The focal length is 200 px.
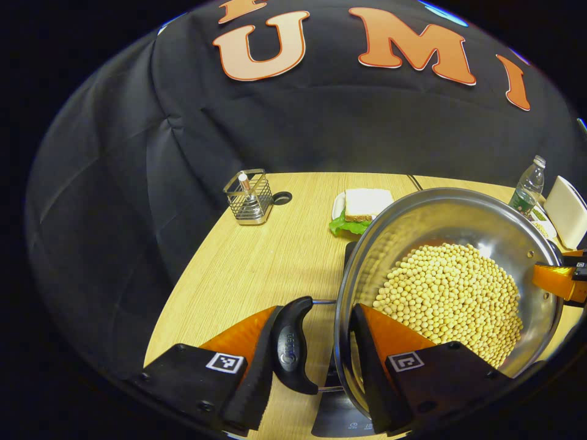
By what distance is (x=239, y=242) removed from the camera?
0.43 meters

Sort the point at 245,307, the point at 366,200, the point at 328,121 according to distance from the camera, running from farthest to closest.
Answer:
the point at 328,121 → the point at 366,200 → the point at 245,307

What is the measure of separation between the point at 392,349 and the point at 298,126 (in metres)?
0.60

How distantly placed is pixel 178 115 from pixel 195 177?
1.021ft

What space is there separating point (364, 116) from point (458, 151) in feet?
1.06

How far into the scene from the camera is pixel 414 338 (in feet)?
0.23

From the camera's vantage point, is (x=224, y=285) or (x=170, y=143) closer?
(x=224, y=285)

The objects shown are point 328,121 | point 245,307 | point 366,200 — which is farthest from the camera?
point 328,121

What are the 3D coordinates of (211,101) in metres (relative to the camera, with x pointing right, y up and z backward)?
(-0.289, 0.451, -0.499)

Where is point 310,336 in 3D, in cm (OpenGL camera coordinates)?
(2.0, -19.6, -24.2)

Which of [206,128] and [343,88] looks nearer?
[343,88]

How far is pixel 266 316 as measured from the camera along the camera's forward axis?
120 mm

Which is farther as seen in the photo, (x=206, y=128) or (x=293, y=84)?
(x=206, y=128)

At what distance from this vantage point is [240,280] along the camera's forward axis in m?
0.35

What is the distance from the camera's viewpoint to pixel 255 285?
332 mm

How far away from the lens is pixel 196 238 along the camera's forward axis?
79.4 centimetres

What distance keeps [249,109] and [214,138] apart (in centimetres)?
19.1

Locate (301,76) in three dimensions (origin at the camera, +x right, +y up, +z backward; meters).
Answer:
(0.009, 0.449, -0.397)

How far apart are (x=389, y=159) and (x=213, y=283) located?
0.60 meters

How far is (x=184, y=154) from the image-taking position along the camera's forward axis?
2.104 feet

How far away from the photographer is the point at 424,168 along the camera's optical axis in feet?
1.62

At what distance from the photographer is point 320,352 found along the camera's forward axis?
0.22m

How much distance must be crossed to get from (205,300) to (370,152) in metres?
0.61
